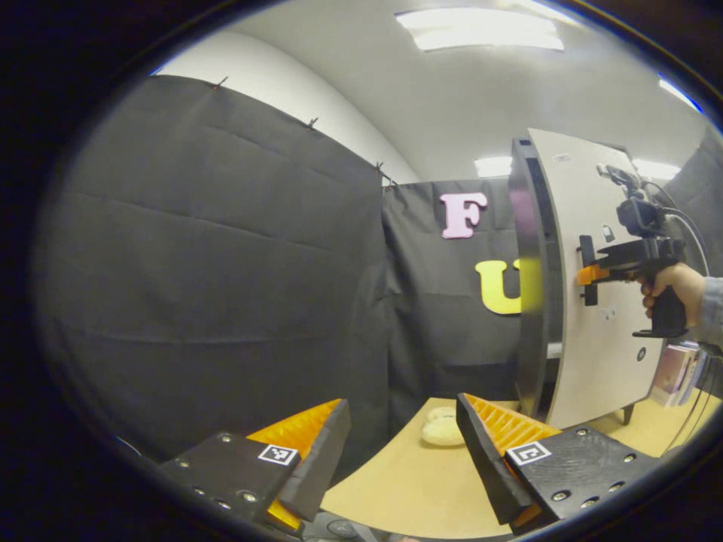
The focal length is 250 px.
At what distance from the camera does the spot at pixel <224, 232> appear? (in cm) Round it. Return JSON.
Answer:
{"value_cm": 66}
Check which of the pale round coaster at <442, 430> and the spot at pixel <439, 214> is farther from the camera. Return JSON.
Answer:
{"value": "spot at pixel <439, 214>"}
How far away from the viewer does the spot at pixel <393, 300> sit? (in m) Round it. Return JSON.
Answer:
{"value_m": 1.31}
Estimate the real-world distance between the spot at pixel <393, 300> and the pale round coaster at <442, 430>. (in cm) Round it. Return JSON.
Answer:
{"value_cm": 86}
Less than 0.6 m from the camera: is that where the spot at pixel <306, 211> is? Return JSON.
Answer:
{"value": false}
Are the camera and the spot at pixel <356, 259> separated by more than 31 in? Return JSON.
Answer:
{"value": true}
